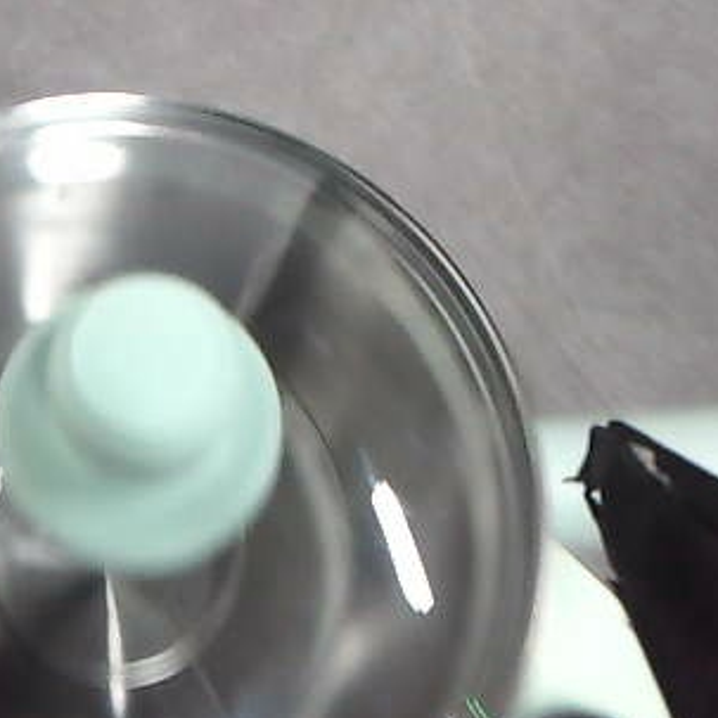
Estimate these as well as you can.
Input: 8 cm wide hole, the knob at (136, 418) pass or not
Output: Yep.
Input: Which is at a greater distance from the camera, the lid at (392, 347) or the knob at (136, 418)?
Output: It's the lid.
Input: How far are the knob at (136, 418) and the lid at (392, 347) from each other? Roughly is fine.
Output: About 3 in, straight-line.
